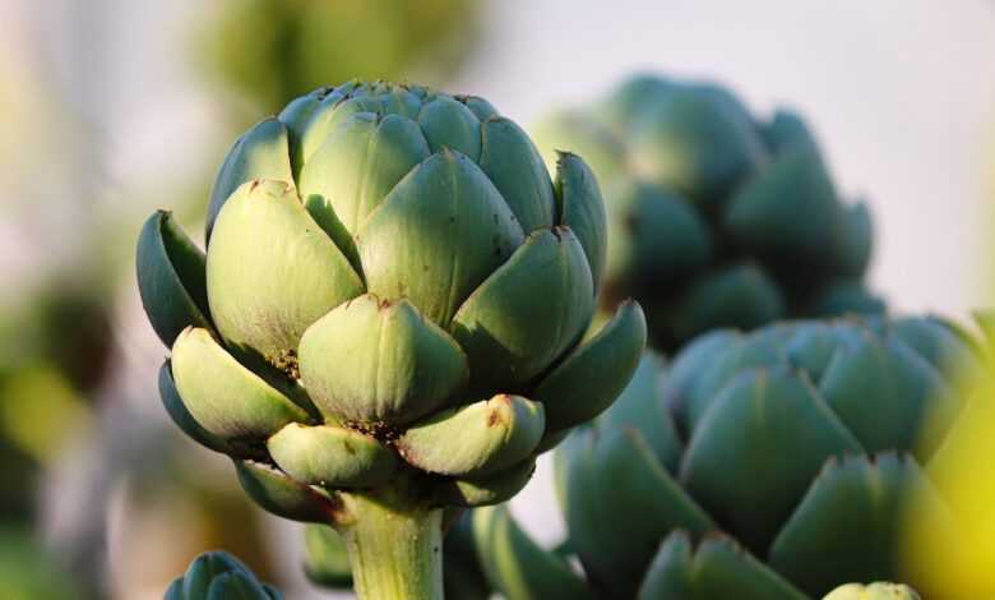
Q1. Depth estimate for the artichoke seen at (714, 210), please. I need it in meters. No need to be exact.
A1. Somewhere near 0.73 m.

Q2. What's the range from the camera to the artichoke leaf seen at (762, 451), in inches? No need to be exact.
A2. Roughly 22 in.

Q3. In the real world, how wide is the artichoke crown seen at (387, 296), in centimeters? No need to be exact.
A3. 9 cm wide.

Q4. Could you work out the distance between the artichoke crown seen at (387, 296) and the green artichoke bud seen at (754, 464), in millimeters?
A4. Approximately 141 mm.

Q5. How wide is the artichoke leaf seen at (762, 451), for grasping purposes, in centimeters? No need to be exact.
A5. 4 cm wide.

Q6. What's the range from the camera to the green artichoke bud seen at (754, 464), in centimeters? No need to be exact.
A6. It's about 57 cm away.

